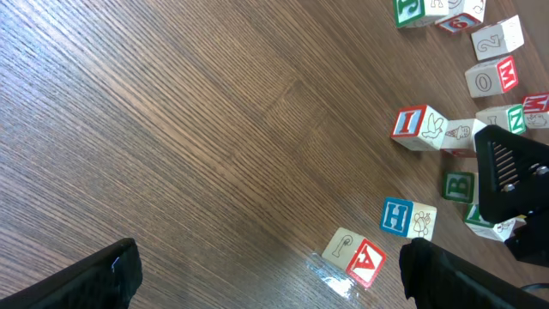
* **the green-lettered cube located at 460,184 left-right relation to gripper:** right
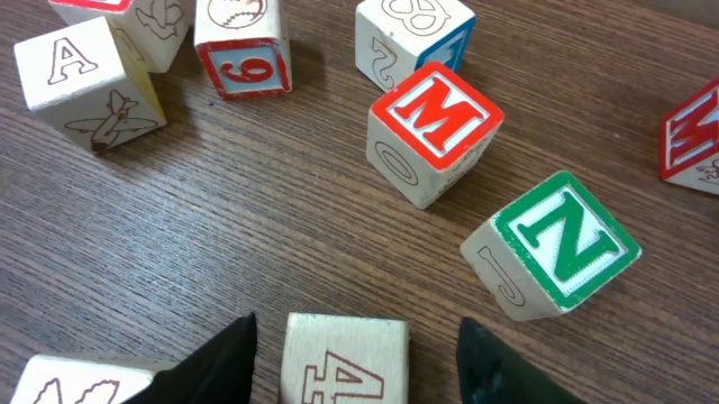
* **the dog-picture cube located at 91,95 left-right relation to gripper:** left
